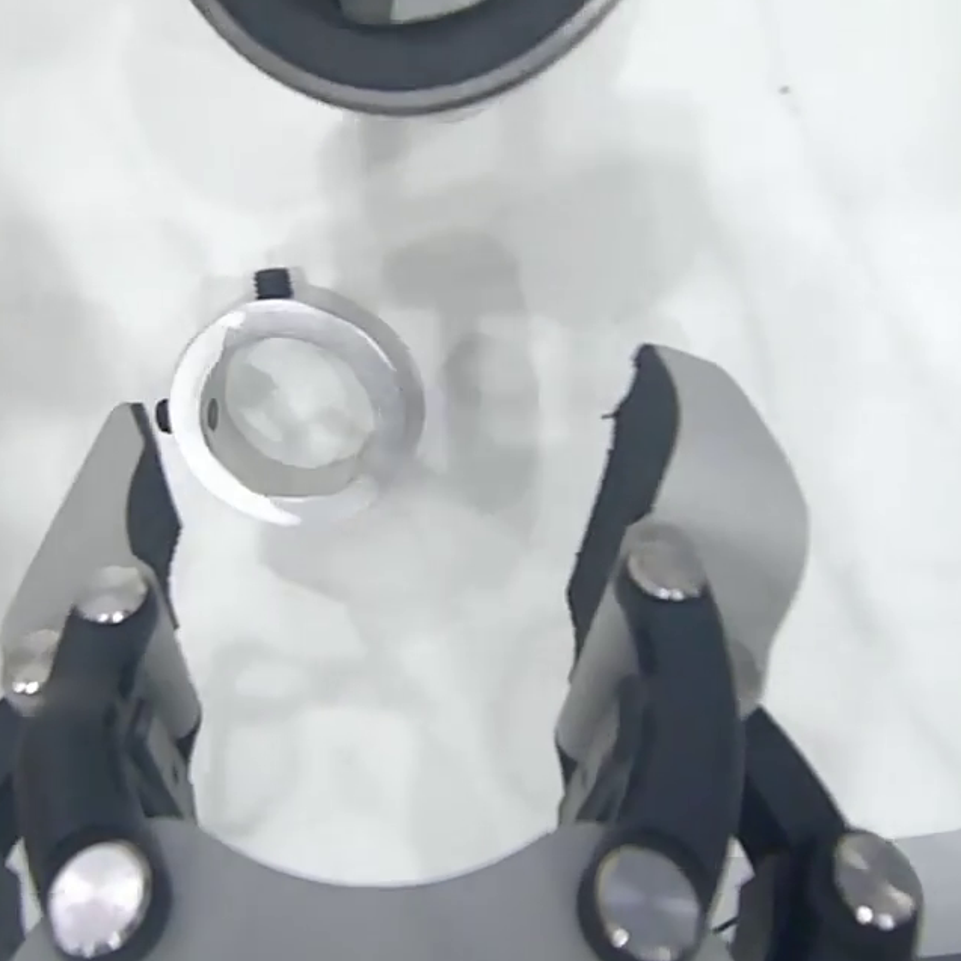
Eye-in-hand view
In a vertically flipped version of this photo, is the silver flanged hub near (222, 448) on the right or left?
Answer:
left
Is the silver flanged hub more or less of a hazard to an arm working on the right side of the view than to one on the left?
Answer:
less
